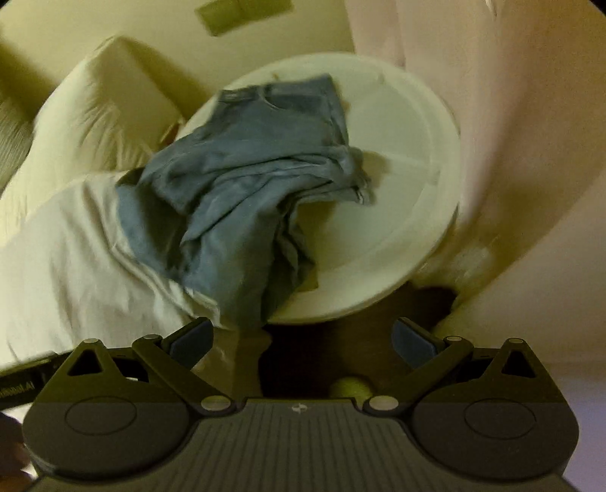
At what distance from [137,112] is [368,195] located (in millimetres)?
576

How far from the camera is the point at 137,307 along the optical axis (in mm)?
386

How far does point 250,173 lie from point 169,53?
51.2 cm

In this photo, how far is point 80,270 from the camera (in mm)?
371

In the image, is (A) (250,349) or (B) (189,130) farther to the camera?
(A) (250,349)

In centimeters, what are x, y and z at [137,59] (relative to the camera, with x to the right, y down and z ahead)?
(-42.5, -51.0, 48.1)

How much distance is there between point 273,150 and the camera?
1.150 feet

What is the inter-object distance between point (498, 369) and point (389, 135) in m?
0.424

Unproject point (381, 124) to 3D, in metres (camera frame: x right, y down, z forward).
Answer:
(0.129, -0.224, 0.416)

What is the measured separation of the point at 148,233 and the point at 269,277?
0.175 metres

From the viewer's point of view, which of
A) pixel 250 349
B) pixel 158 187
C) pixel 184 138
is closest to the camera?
pixel 158 187

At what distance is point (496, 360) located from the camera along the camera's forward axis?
65 mm

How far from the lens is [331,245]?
0.372 meters

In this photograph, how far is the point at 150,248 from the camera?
13.26 inches

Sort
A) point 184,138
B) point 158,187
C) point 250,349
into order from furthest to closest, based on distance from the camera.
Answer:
point 250,349 > point 184,138 > point 158,187

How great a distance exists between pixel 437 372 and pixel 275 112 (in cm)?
46.5

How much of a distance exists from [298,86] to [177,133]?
0.370 meters

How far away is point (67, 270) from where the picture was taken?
0.365m

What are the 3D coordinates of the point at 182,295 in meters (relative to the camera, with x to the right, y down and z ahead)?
(-0.188, 0.056, 0.402)

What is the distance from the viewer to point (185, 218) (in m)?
0.361

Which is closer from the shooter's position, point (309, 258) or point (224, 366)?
point (309, 258)

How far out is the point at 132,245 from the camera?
33.7cm

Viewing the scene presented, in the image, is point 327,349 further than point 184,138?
Yes
